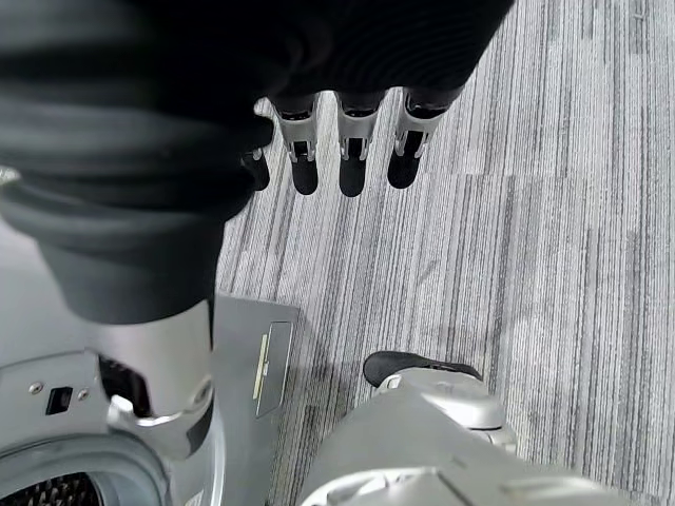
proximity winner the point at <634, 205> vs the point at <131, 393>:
point at <131, 393>
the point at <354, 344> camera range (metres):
0.614
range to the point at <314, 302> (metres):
0.648
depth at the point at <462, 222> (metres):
0.600
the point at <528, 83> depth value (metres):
0.614
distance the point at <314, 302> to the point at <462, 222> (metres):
0.308
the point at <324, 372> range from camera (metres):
0.621
